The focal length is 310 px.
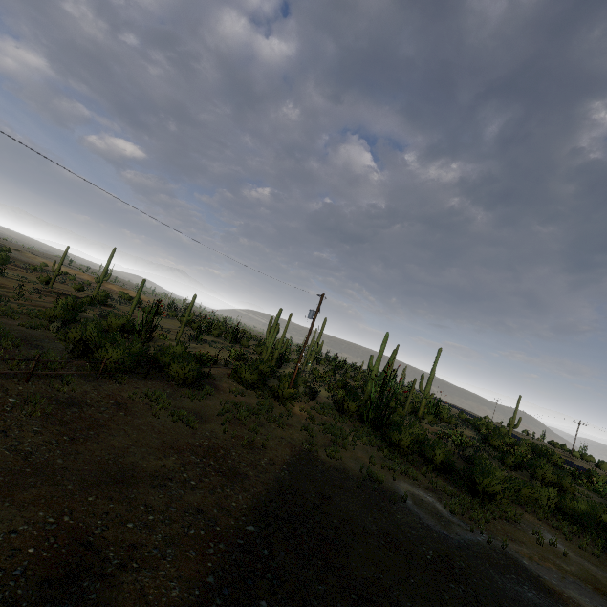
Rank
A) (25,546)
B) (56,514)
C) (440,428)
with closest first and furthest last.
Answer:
(25,546), (56,514), (440,428)

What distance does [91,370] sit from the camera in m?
12.6

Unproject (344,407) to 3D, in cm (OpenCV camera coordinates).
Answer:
(318, 808, 2353)

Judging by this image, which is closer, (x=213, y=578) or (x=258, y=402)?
(x=213, y=578)

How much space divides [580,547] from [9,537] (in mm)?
21321

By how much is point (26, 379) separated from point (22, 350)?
3.88 meters

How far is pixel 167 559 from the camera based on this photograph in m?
5.21

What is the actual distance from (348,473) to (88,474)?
962 centimetres

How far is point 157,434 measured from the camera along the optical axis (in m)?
9.94

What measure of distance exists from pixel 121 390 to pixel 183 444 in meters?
4.15

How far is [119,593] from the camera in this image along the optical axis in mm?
4364

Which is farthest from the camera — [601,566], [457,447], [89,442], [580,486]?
[580,486]

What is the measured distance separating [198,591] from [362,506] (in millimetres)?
6974

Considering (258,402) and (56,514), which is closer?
(56,514)

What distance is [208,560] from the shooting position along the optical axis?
5542 mm

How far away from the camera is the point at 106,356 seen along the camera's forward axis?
12.7 metres

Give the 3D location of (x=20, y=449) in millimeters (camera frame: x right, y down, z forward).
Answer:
(-6262, 3254, 6754)

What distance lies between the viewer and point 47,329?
63.5ft

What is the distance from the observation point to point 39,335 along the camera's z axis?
57.0 ft

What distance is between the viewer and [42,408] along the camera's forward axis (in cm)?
883

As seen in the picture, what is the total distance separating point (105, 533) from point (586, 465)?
90.7 meters

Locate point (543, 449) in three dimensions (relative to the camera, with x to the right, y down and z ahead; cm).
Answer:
(3417, 2092, 4348)

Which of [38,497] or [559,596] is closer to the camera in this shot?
[38,497]
